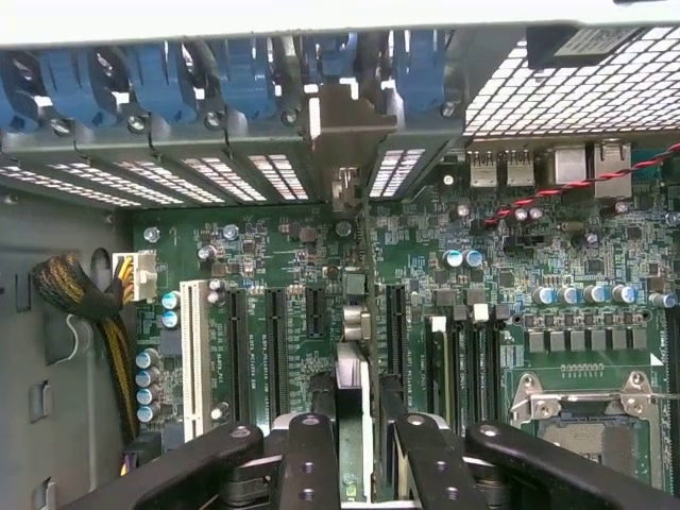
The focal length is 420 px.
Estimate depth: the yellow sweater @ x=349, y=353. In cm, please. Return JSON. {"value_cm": null}
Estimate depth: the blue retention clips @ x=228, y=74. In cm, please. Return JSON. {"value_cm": 9.5}
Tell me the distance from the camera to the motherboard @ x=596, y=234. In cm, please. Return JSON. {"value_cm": 21.5}
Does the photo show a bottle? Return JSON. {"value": false}
